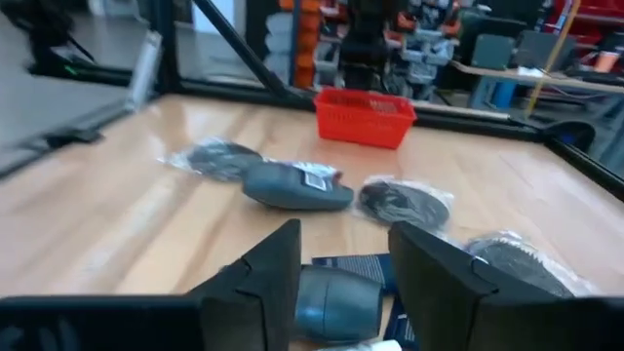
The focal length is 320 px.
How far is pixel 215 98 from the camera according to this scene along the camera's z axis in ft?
2.045

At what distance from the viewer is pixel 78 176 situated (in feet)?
1.127

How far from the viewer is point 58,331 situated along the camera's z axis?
0.037 meters

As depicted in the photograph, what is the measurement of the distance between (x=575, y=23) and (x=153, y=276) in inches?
162.12

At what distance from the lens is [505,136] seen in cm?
61.4

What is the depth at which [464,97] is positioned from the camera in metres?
2.075

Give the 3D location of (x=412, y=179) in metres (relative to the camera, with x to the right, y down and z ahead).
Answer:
(0.132, 0.003, 0.429)

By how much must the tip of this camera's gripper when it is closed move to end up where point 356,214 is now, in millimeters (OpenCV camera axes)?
(34, 20, 235)

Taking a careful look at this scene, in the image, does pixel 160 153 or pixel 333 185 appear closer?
pixel 333 185

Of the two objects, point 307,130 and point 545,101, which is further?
point 545,101

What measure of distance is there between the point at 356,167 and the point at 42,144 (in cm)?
40.5

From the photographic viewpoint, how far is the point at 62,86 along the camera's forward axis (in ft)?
1.960

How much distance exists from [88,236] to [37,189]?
106 mm

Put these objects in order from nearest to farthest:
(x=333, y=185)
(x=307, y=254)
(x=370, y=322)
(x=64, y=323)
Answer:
(x=64, y=323) → (x=370, y=322) → (x=307, y=254) → (x=333, y=185)

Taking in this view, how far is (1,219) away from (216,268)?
0.199 meters

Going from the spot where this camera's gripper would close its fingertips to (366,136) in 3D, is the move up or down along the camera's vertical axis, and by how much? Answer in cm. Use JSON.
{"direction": "up", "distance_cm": 8.4}

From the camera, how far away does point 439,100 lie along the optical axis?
1.920m

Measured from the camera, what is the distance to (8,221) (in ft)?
0.903

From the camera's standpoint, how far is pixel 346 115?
1.572ft

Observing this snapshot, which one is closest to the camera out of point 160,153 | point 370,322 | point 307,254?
point 370,322

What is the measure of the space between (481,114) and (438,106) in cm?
9.1

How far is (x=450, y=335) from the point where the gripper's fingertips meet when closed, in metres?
0.048

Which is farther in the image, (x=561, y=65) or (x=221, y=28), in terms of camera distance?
(x=561, y=65)

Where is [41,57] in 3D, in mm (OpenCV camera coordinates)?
(-534, -236, 616)

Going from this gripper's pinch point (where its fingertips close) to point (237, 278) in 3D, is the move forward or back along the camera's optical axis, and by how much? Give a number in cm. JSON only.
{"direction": "back", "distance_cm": 4.4}

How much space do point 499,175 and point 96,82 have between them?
0.744 meters

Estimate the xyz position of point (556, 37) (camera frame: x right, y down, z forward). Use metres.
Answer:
(1.355, -0.788, 1.769)
